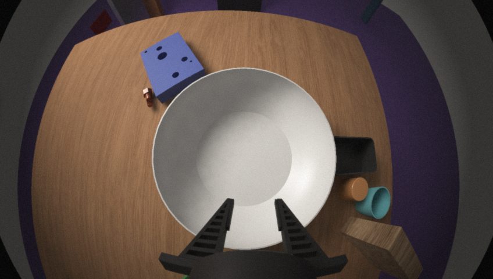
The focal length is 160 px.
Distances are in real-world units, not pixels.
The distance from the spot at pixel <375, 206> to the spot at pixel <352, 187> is 10.7 cm.
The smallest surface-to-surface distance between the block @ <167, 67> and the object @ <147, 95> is 0.6 cm.
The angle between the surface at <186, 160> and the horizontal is 34 deg.
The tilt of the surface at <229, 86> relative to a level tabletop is 52 deg.
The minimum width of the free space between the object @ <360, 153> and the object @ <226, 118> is 1.0 cm.
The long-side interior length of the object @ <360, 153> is 9.9 cm.
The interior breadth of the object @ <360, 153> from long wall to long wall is 5.9 cm.
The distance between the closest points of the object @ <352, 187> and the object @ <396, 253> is 3.7 cm.
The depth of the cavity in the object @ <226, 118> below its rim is 6.1 cm.
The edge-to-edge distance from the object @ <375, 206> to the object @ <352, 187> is 0.9 cm.
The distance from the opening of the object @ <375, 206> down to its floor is 4.4 cm.
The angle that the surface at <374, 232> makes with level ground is 90 deg.
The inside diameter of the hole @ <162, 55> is 2.3 cm.
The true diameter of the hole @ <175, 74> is 1.4 cm.
